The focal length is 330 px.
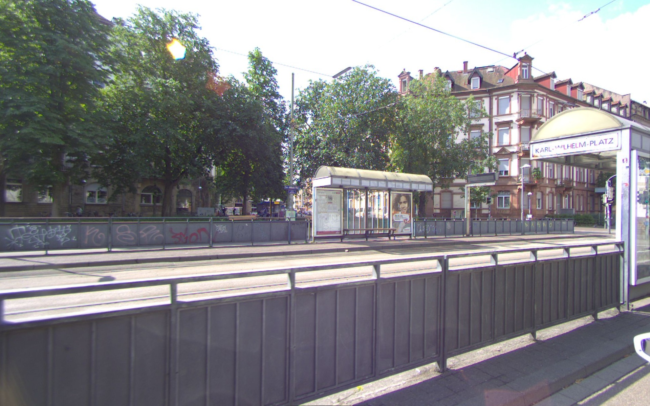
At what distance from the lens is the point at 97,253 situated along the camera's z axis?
878 cm

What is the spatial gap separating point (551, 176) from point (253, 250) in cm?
4450

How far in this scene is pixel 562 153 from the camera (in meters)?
5.51

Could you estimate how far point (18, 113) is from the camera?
15296 mm

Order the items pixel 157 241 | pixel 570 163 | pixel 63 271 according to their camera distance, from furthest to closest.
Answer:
pixel 157 241 > pixel 63 271 > pixel 570 163

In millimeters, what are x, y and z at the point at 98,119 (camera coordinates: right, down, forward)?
(-13087, -4726, 19055)

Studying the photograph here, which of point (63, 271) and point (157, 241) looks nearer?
point (63, 271)

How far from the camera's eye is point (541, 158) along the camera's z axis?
20.3ft

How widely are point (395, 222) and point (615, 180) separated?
10.7m

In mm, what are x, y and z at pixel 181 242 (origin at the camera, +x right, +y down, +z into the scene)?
(-4694, 1127, 10709)

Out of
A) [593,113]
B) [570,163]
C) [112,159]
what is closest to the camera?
[593,113]

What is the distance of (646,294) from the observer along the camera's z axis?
544 cm

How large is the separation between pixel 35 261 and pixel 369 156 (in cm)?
1894

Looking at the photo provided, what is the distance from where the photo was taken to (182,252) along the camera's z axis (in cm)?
927

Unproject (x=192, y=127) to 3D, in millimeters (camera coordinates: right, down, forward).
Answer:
(-8523, -4725, 21053)

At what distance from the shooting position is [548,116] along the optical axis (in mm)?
5689

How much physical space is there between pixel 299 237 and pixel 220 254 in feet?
12.5

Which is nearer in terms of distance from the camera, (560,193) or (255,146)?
(255,146)

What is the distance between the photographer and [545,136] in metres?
5.77

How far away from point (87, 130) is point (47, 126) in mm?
1544

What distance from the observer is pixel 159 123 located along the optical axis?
1873 centimetres

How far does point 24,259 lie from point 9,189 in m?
28.0

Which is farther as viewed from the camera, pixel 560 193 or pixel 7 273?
pixel 560 193
